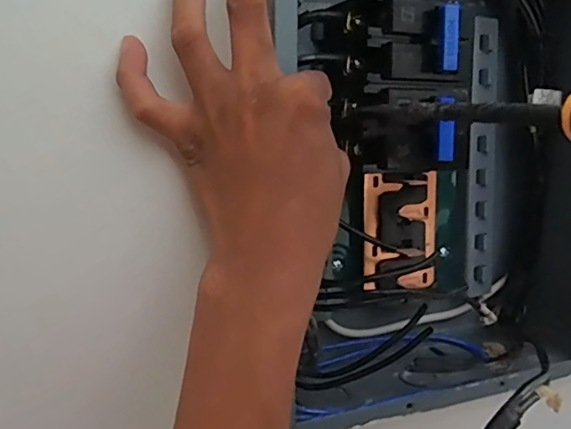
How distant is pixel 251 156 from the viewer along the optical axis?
0.232 metres

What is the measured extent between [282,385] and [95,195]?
5.50 inches

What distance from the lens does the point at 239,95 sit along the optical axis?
0.768ft

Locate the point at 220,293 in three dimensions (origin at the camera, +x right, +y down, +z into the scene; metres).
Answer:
(-0.028, 0.033, 0.227)

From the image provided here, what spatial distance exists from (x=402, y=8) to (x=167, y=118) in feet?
0.465

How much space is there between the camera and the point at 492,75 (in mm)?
392

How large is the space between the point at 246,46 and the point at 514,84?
0.866 ft

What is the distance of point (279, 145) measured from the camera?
23.0 cm

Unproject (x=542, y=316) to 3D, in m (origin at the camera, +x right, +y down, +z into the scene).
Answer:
(0.209, 0.082, 0.442)

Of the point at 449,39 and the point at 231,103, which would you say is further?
the point at 449,39

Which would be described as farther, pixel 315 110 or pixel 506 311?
pixel 506 311

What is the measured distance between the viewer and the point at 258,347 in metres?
0.216

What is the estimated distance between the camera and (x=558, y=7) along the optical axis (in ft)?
1.218

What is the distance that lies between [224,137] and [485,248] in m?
0.262

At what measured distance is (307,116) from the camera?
0.230m

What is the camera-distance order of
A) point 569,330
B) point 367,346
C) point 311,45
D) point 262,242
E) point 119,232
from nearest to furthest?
point 262,242, point 119,232, point 311,45, point 367,346, point 569,330

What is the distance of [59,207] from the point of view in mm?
268

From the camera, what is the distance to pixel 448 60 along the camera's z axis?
0.288 meters

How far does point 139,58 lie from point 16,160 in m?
0.083

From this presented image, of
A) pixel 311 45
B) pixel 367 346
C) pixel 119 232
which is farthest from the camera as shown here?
pixel 367 346

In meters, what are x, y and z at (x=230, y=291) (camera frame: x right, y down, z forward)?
(-0.023, 0.032, 0.226)

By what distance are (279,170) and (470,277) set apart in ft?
0.816

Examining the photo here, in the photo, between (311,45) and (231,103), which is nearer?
(231,103)
